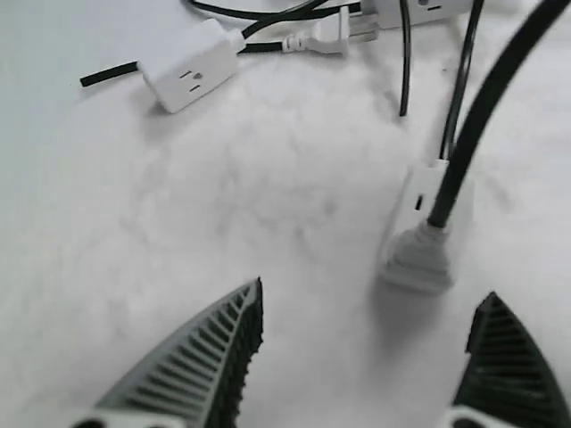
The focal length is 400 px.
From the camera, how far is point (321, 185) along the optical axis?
0.174 metres

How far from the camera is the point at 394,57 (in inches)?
7.32

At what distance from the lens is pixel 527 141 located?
16.6cm

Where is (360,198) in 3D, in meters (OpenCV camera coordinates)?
(0.035, -0.004, 0.170)

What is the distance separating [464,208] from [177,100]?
5.32 inches

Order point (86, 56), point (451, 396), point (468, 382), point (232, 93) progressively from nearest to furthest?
point (468, 382)
point (451, 396)
point (232, 93)
point (86, 56)

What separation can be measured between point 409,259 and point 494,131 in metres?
0.069

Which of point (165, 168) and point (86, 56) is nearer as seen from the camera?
point (165, 168)

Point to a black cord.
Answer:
(473, 117)

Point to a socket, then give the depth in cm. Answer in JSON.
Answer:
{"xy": [409, 203], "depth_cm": 16.1}

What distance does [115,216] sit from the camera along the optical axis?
18.8 cm

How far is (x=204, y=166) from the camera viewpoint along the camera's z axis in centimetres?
18.7

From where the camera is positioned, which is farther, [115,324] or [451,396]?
[115,324]

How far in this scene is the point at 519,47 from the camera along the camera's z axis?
0.093 meters

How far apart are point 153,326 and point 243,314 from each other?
7.5 cm

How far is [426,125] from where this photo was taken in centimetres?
17.4

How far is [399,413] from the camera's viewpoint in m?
0.145

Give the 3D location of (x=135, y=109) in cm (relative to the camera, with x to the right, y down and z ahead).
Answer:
(-7.1, -5.0, 20.4)

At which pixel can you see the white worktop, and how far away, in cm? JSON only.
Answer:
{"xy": [179, 224], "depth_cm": 18.1}

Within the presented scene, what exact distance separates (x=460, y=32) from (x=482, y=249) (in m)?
0.099
